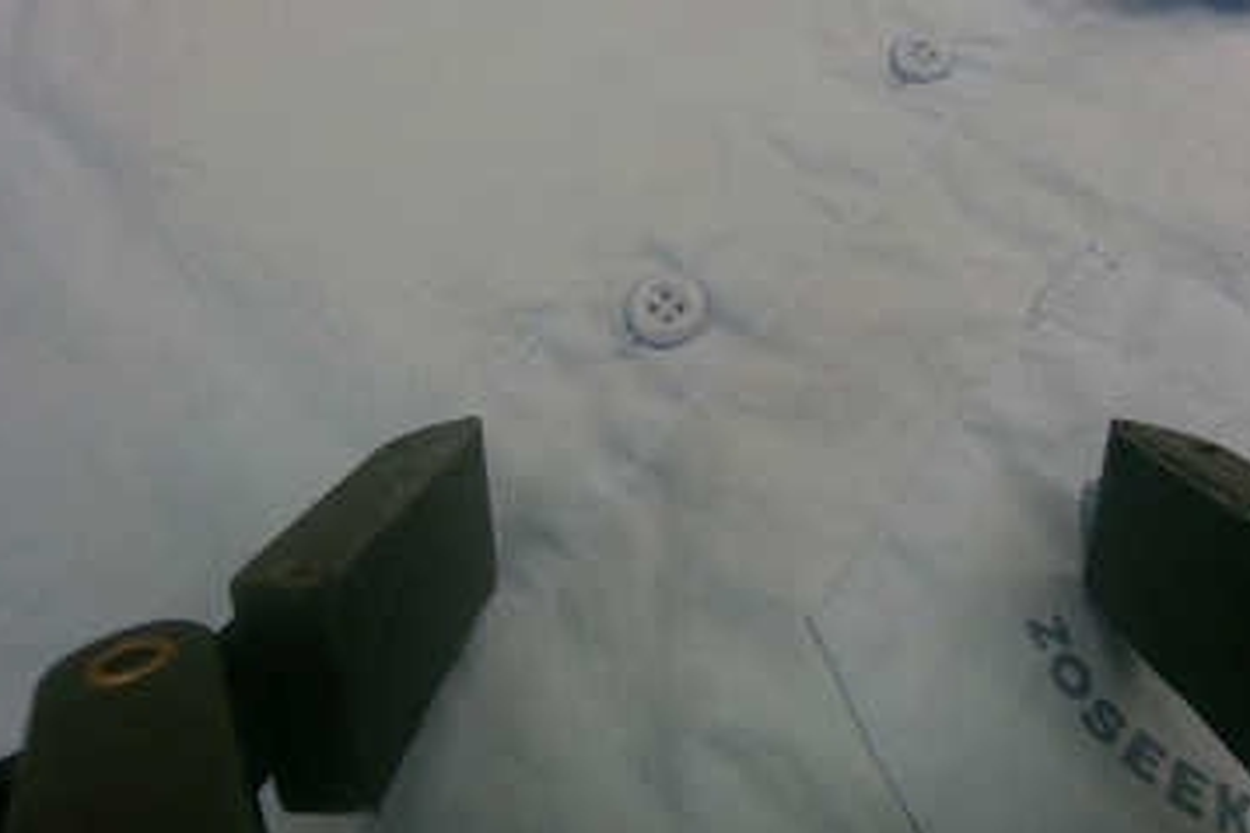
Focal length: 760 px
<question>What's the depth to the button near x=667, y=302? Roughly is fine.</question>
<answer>It's roughly 14 cm from the lens.</answer>
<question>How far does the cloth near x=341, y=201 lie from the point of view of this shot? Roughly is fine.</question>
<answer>Approximately 15 cm.</answer>
